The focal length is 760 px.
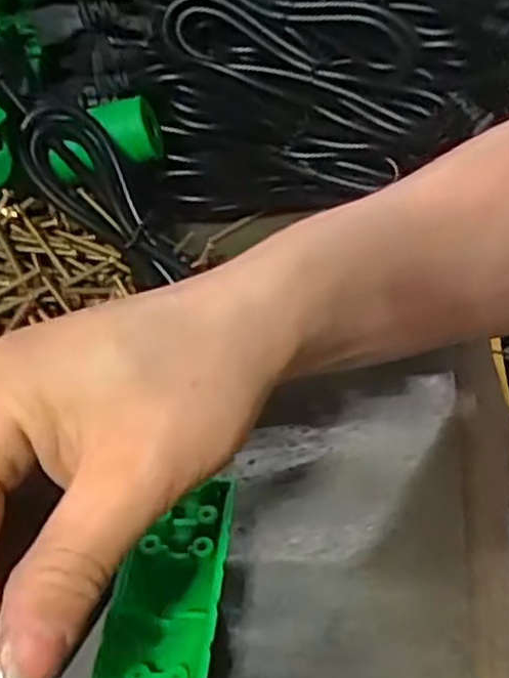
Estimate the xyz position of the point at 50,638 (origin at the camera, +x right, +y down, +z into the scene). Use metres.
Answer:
(-0.045, 0.066, 0.170)

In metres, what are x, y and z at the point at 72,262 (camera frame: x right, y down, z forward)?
(-0.088, -0.037, 0.380)

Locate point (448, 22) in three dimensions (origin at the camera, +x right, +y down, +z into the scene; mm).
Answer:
(108, -175, 423)

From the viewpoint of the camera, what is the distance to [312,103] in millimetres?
418

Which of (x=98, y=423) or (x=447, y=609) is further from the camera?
(x=447, y=609)

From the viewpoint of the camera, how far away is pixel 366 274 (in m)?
0.23

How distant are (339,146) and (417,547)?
238mm

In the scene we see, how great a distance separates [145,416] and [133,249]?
0.19 meters

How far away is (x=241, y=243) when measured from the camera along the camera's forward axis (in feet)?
1.48

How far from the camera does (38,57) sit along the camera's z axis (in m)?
0.48

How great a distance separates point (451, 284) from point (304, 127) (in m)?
0.20

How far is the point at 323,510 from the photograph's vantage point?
29.3 cm

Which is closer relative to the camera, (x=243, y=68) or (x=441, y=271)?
(x=441, y=271)

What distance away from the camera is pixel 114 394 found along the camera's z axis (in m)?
0.18

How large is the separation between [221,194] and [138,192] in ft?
0.15

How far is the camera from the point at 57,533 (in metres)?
0.18

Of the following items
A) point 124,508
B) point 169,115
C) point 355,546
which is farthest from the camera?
point 169,115

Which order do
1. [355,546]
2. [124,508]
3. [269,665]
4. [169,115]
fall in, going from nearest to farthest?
[124,508] → [269,665] → [355,546] → [169,115]

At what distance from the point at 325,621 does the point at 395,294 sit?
0.12 metres

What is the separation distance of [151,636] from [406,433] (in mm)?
136

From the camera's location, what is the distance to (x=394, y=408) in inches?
12.92

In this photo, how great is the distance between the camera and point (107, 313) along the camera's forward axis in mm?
191

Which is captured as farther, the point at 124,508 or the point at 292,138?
the point at 292,138
